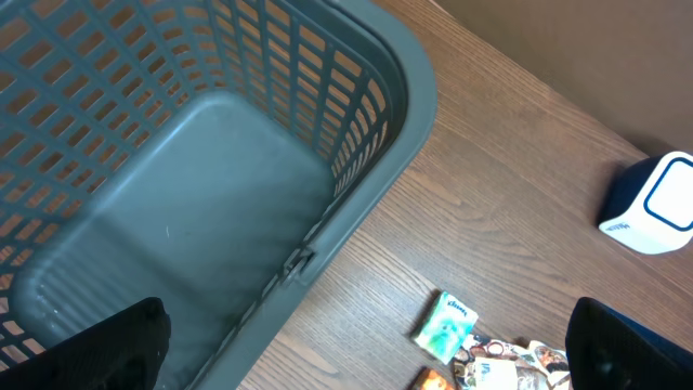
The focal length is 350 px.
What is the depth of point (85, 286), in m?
0.41
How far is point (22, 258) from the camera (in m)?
0.38
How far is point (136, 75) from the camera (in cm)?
35.9
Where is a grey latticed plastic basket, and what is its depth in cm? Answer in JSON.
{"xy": [218, 120], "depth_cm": 46.6}
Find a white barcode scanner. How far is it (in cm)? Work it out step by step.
Position in the image: (645, 220)
Edge pixels: (645, 159), (645, 252)
Size in pixels = 252 - 159 = 93 px
Actual size ≈ 13.2 cm
Distance from the camera = focal length · actual size / size in pixels = 350 · 13.2 / 93 = 49.7 cm
